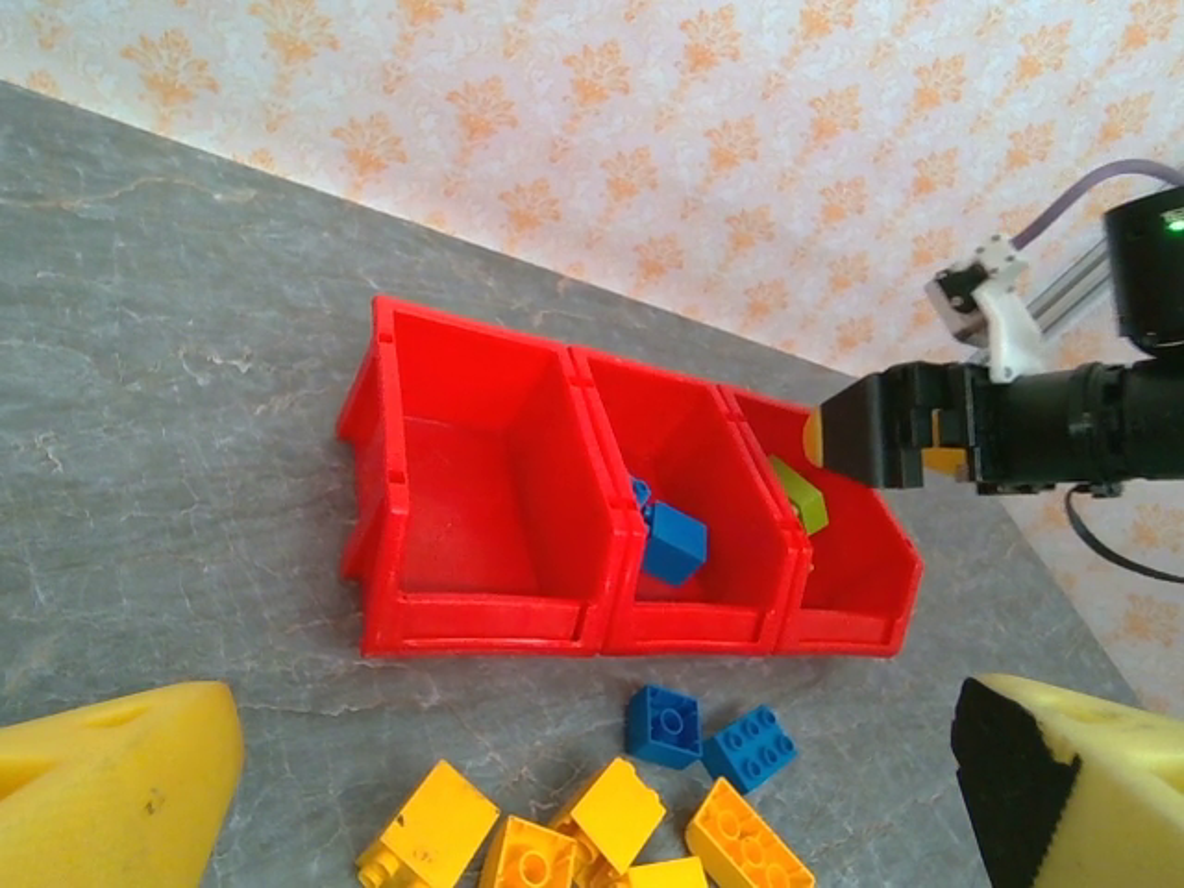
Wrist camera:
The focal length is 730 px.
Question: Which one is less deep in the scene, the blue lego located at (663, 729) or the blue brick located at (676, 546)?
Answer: the blue lego

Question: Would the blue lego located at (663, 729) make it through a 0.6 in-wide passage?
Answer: no

